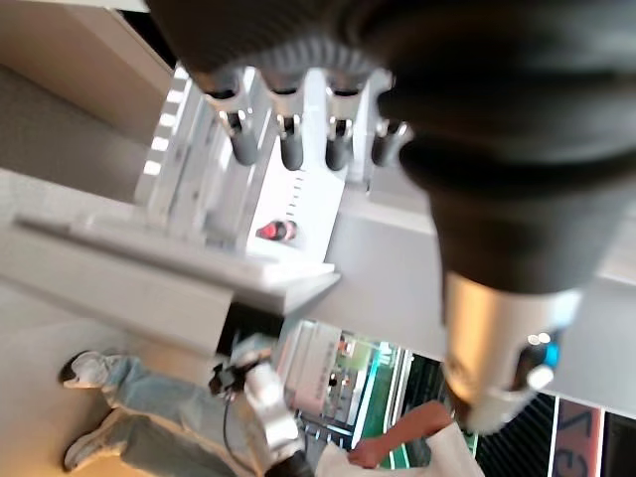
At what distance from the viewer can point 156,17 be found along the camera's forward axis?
0.07 meters

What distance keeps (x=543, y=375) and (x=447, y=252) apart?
56mm

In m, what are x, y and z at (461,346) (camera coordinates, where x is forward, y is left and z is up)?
(0.101, -0.044, -0.029)

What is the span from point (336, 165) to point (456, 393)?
138mm

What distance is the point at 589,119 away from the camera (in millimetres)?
49

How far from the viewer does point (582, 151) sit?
53mm

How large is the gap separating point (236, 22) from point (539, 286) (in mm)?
92

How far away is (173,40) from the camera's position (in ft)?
0.27

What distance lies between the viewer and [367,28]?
0.195 feet

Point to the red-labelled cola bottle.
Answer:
[275, 232]

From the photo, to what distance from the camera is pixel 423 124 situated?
0.06 m

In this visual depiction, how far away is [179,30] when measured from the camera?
0.08 metres

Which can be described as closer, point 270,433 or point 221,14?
point 221,14

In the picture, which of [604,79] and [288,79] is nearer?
[604,79]

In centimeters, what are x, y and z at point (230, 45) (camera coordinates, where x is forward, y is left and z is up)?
(7.8, 2.3, 5.2)

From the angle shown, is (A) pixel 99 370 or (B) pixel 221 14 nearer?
(B) pixel 221 14

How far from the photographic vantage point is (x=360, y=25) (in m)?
0.06

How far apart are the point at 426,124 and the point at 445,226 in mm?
24
